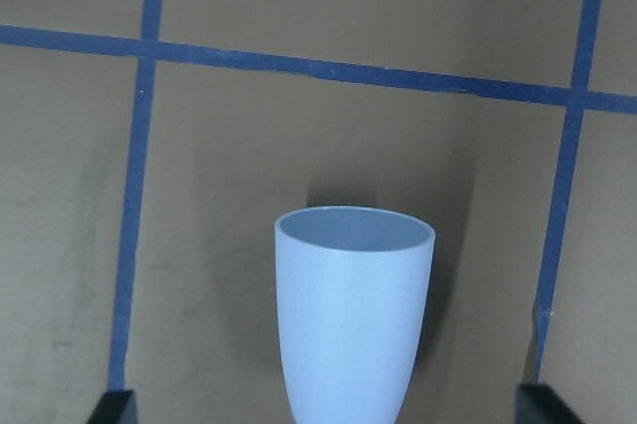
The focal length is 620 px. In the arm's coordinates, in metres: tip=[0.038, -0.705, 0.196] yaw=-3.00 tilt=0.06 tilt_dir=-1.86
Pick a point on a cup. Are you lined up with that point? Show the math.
Cup: at (351, 264)
Where the gripper would land: (297, 289)
Error right in the image ≈ 0.023 m
Error up in the image ≈ 0.014 m
Image right, in the arm's axes = (cos(yaw), sin(yaw)) = (cos(-3.00), sin(-3.00)) = (-0.990, -0.141)
Image up, in the arm's axes = (-sin(yaw), cos(yaw)) = (0.141, -0.990)
Move = error right * image right + error up * image up = 0.023 * (-0.990, -0.141) + 0.014 * (0.141, -0.990) = (-0.021, -0.017) m
New position = tip + move = (0.038, -0.705) + (-0.021, -0.017) = (0.017, -0.722) m
Distance to move = sqrt((-0.021)^2 + (-0.017)^2) = 0.027 m
Lined up (within 0.02 m)? 0.027 >= 0.02, so no
